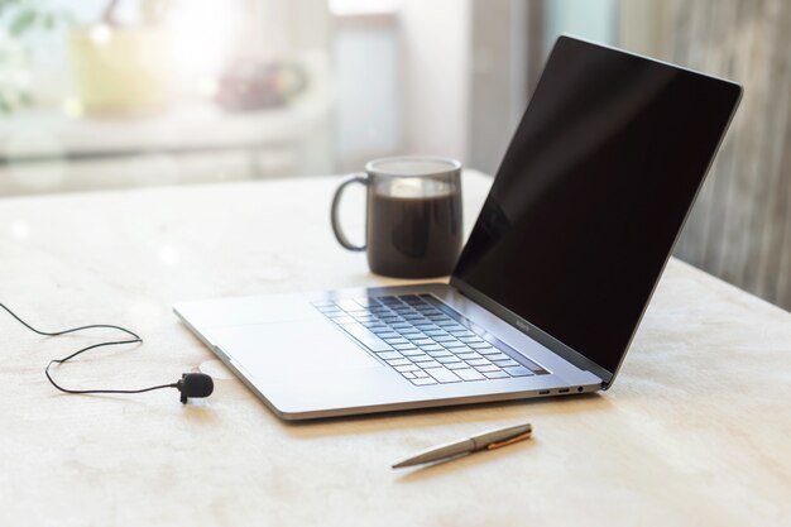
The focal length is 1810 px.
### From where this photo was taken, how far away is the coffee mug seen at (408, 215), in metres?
approx. 1.600 metres

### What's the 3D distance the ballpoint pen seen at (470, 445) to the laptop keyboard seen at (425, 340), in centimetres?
approx. 19.6 centimetres

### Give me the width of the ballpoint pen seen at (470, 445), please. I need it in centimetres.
approx. 1.1 centimetres

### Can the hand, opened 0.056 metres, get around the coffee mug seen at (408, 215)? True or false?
false

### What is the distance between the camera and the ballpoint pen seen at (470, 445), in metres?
approx. 1.217 metres

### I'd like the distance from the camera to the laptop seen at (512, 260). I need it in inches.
approx. 58.1 inches

